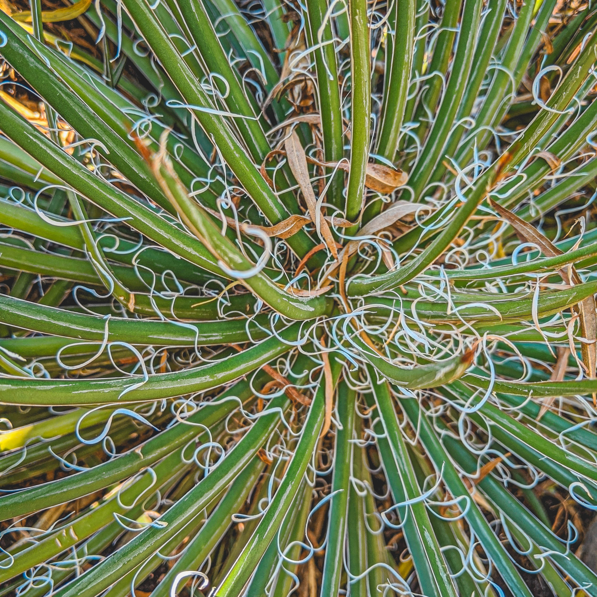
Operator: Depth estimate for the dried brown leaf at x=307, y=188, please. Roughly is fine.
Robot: about 0.30 metres
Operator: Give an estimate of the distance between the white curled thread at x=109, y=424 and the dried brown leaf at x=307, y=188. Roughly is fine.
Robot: about 0.15 metres
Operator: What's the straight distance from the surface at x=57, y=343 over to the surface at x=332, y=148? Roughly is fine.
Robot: about 0.18 metres
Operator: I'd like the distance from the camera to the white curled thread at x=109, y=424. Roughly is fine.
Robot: about 0.29 metres
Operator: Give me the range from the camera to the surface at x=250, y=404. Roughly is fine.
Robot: about 0.37 metres
